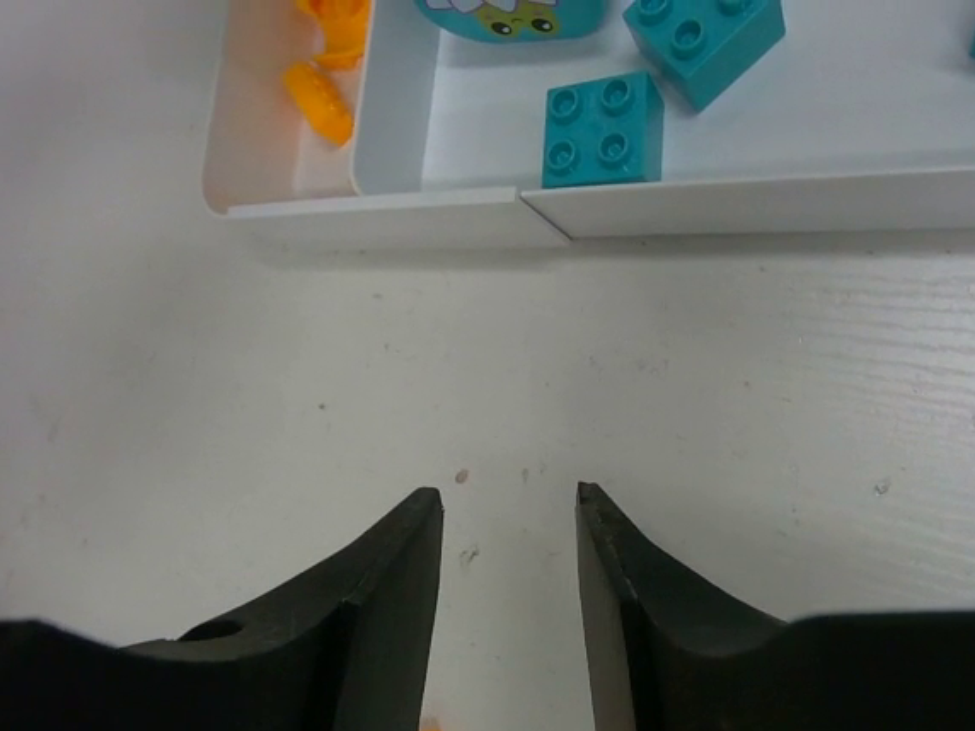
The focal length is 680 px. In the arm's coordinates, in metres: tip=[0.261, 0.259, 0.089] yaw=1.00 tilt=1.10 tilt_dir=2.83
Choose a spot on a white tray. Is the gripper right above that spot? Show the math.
White tray: pixel (866, 126)
Going straight down, the gripper lands at: (613, 506)
Error right in the image ≈ 0.080 m
Error up in the image ≈ 0.100 m
Image right, in the arm's axes = (cos(yaw), sin(yaw)) = (cos(1.00), sin(1.00)) = (0.540, 0.841)
Image up, in the arm's axes = (-sin(yaw), cos(yaw)) = (-0.841, 0.540)
Move = error right × image right + error up × image up = 0.080 × (0.540, 0.841) + 0.100 × (-0.841, 0.540) = (-0.041, 0.121) m
Goal = tip + move = (0.261, 0.259) + (-0.041, 0.121) = (0.220, 0.380) m
Distance to move = √((-0.041)² + 0.121²) = 0.128 m
Lined up (within 0.02 m)? 0.128 ≥ 0.02, so no
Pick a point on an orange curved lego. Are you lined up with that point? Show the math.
Orange curved lego: pixel (314, 92)
Going straight down, the gripper lands at: (613, 506)
Error right in the image ≈ -0.107 m
Error up in the image ≈ 0.162 m
Image right, in the arm's axes = (cos(yaw), sin(yaw)) = (cos(1.00), sin(1.00)) = (0.540, 0.841)
Image up, in the arm's axes = (-sin(yaw), cos(yaw)) = (-0.841, 0.540)
Move = error right × image right + error up × image up = -0.107 × (0.540, 0.841) + 0.162 × (-0.841, 0.540) = (-0.194, -0.003) m
Goal = tip + move = (0.261, 0.259) + (-0.194, -0.003) = (0.067, 0.256) m
Distance to move = √((-0.194)² + (-0.003)²) = 0.194 m
Lined up (within 0.02 m)? 0.194 ≥ 0.02, so no
